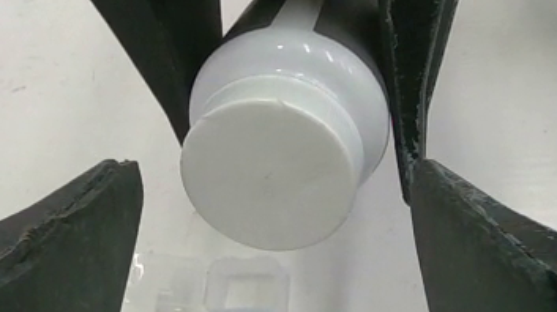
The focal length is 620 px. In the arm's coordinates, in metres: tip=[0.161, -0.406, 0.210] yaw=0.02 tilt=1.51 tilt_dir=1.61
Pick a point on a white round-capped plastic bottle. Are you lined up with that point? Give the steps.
White round-capped plastic bottle: at (291, 122)
Where the gripper would land if lowered straight down: (272, 175)
Offset right in the picture ≈ 0.012 m
Offset up in the picture ≈ 0.000 m
Picture right, in the arm's axes = (cos(yaw), sin(yaw)) = (cos(0.02), sin(0.02)) = (1.000, 0.020)
Picture up, in the arm's axes = (-sin(yaw), cos(yaw)) = (-0.020, 1.000)
Move = offset right × picture right + offset up × picture up = 0.012 × (1.000, 0.020) + 0.000 × (-0.020, 1.000) = (0.012, 0.000) m
Goal = tip + move = (0.161, -0.406) + (0.012, 0.000) = (0.173, -0.406) m
Length of the move = √(0.012² + 0.000²) = 0.012 m
Lined up (within 0.02 m)? 0.012 < 0.02, so yes
